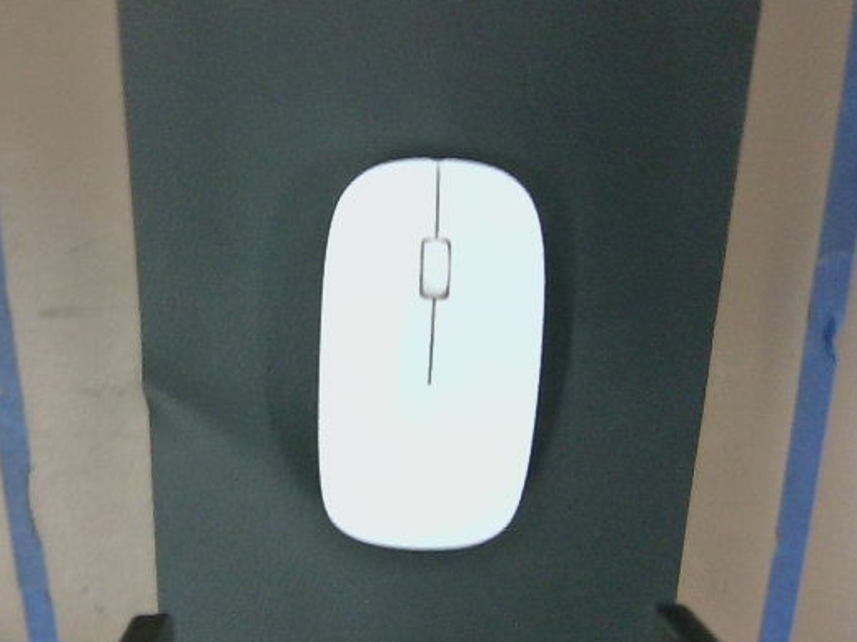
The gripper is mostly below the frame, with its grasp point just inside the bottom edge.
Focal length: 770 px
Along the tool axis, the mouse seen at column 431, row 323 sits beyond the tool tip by 4.7cm.
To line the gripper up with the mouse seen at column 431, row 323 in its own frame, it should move 1.0cm right and 6.1cm up.
